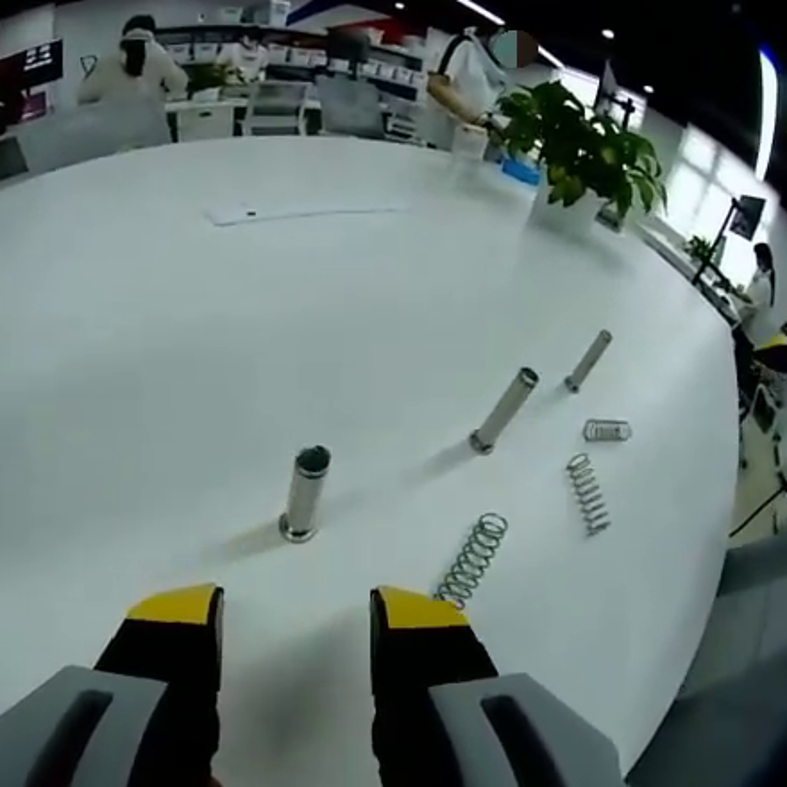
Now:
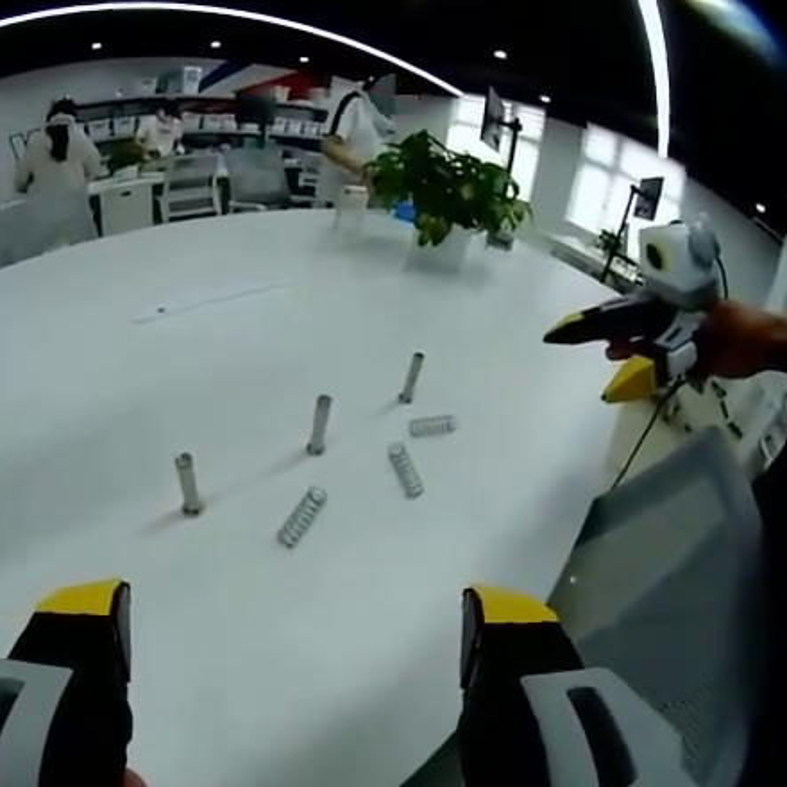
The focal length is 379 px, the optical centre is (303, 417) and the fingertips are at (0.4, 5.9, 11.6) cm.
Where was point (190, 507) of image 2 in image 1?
[294, 526]
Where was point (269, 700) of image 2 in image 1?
out of view
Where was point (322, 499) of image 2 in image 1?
[501, 530]
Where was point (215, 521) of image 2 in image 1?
[335, 548]
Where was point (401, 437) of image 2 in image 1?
[577, 442]
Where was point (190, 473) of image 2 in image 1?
[316, 482]
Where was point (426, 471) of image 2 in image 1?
[608, 496]
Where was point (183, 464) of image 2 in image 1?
[311, 468]
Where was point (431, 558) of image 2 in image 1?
[629, 629]
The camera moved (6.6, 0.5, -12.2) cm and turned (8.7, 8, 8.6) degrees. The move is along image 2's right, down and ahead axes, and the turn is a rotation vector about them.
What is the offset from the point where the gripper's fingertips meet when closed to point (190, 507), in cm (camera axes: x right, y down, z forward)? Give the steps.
Same point in image 1: (294, 526)
Lens distortion: small
Without the rotation = (294, 526) rotated by (-8.7, -8, -8.6) degrees = (261, 597)
Parallax in y = 597 - 507 = 90 px
Pixels from centre = 597 - 417 = 180 px
Depth = (focal length * move down - pixels from centre * move ahead) / parallax = (379 * 0.5 - 180 * (-12.2)) / 90 = (189.5 - (-2196)) / 90 = 2385.5 / 90 = 26.5 cm
Right of the camera ≈ -8.4 cm
Down from the camera ≈ 6.6 cm
From the fingertips = (right, down, depth) - fingertips = (-8.4, 6.6, 26.5) - (0.4, 5.9, 11.6) = (-8.8, 0.7, 14.9) cm
Between the fingers? no
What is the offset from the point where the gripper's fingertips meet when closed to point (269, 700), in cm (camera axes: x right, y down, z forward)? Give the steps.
Same point in image 1: out of view, so can't triangulate
Depth ≈ 17.7 cm
Right of the camera ≈ -2.0 cm
Down from the camera ≈ 16.6 cm
From the fingertips = (right, down, depth) - fingertips = (-2.0, 16.6, 17.7) - (0.4, 5.9, 11.6) = (-2.4, 10.7, 6.1) cm
Between the fingers? no
